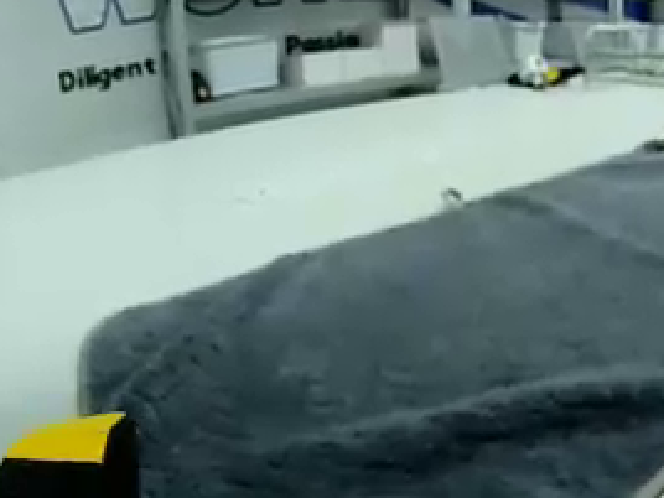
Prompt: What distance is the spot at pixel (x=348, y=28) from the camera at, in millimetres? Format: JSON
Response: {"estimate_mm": 2977}

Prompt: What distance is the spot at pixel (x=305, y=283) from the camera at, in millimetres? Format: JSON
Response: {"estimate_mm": 381}

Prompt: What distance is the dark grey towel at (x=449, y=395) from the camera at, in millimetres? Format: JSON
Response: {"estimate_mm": 242}

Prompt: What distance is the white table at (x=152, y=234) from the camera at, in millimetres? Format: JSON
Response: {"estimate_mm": 541}

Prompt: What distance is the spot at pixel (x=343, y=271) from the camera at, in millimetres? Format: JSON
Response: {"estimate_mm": 392}

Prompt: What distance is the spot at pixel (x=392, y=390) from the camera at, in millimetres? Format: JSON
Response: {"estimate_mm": 253}

